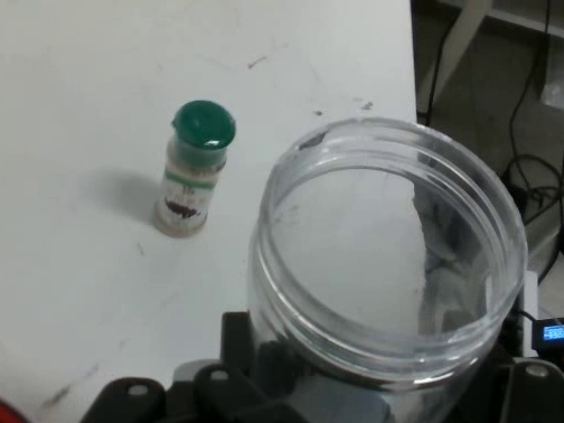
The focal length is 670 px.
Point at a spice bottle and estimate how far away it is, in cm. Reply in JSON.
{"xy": [205, 129], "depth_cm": 39.1}
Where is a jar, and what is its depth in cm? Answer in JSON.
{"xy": [386, 353], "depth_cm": 14.9}
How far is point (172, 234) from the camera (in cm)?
46.6
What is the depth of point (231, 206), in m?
0.492
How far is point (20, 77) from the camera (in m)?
0.508
